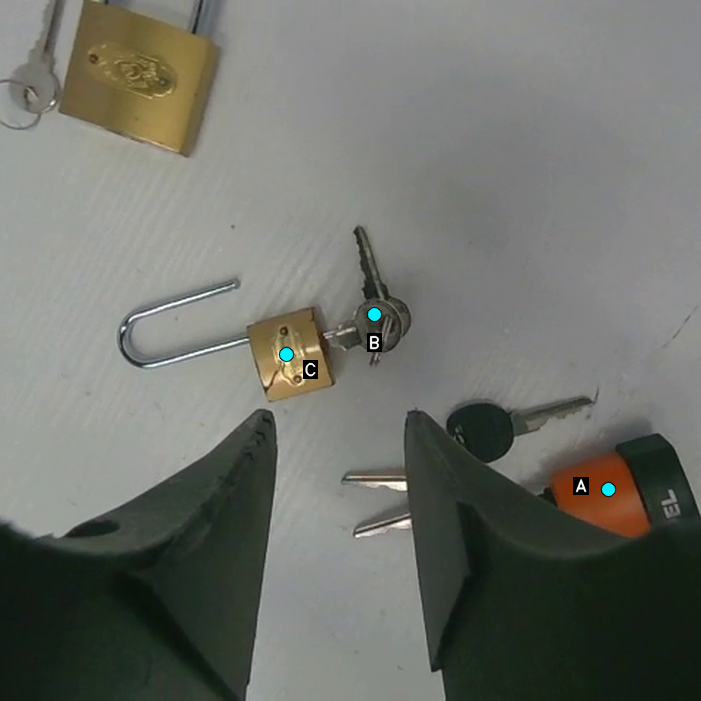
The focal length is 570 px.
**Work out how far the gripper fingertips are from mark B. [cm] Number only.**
6.8

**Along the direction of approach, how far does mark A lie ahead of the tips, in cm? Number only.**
0.6

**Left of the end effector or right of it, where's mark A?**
right

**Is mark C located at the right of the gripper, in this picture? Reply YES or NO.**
NO.

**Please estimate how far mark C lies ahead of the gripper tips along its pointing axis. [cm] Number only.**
5.0

